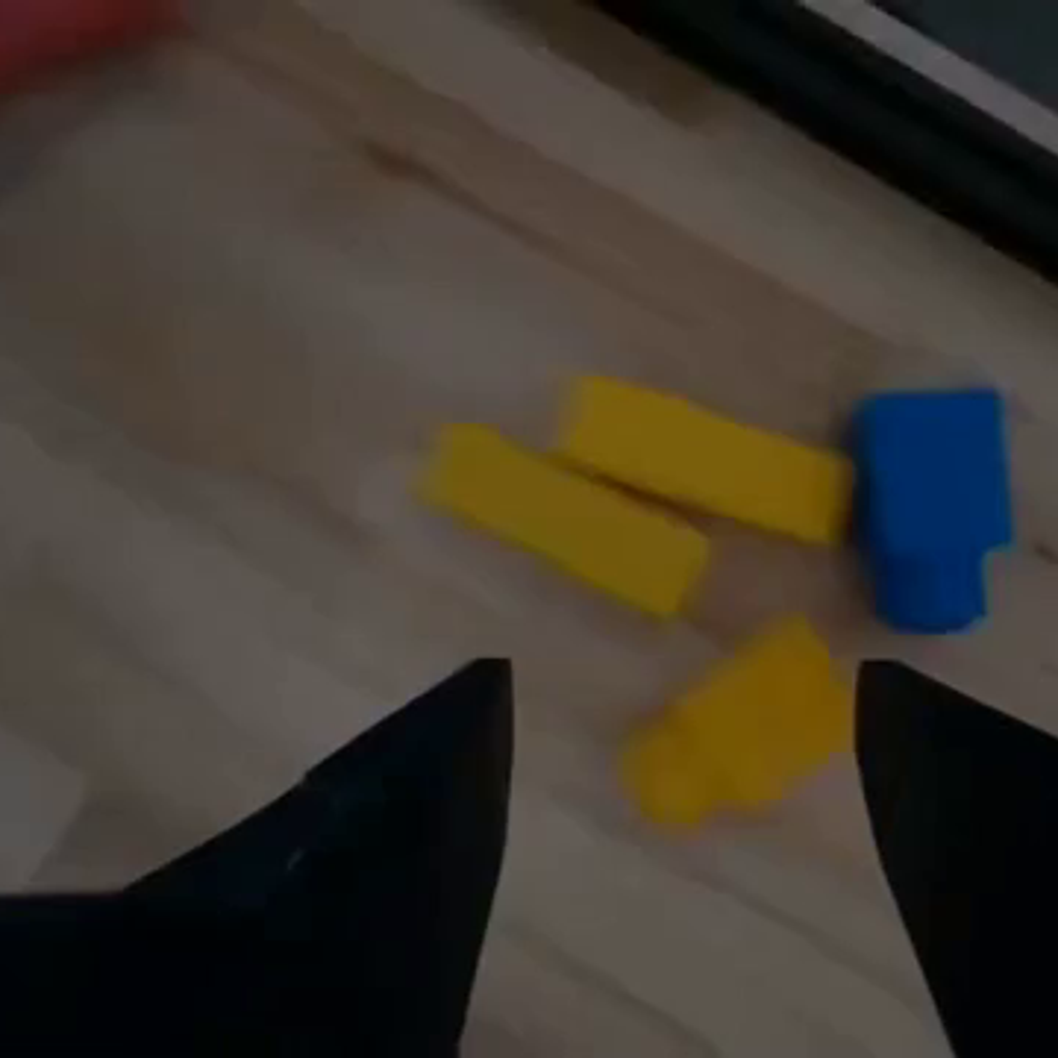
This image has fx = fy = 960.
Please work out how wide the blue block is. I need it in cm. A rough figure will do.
4 centimetres
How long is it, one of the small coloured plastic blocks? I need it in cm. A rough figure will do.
8 centimetres
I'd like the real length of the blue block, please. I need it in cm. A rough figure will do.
6 centimetres
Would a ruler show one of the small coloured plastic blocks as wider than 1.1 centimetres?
yes
